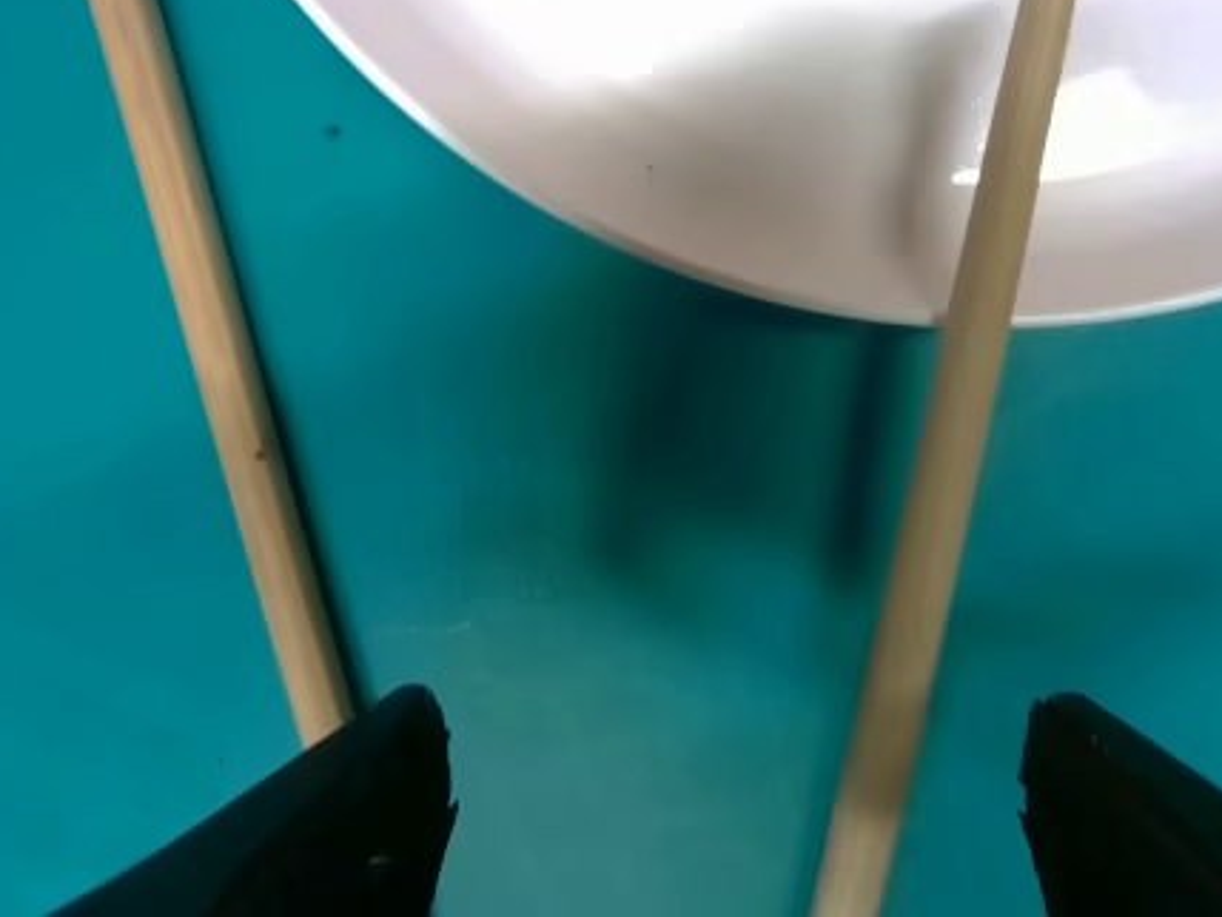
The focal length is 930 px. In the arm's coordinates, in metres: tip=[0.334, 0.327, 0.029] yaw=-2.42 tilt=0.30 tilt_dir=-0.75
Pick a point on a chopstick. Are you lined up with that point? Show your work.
Chopstick: at (981, 308)
Spot straight below the gripper: (742, 630)
Gap right in the picture ≈ 0.025 m
Gap up in the picture ≈ 0.043 m
Picture right, in the arm's axes = (cos(yaw), sin(yaw)) = (cos(-2.42), sin(-2.42)) = (-0.751, -0.661)
Picture up, in the arm's axes = (-sin(yaw), cos(yaw)) = (0.661, -0.751)
Move = gap right × picture right + gap up × picture up = 0.025 × (-0.751, -0.661) + 0.043 × (0.661, -0.751) = (0.010, -0.049) m
Target = tip + move = (0.334, 0.327) + (0.010, -0.049) = (0.344, 0.278) m
Distance to move = √(0.010² + (-0.049)²) = 0.050 m
Lined up (within 0.02 m)? 0.050 ≥ 0.02, so no
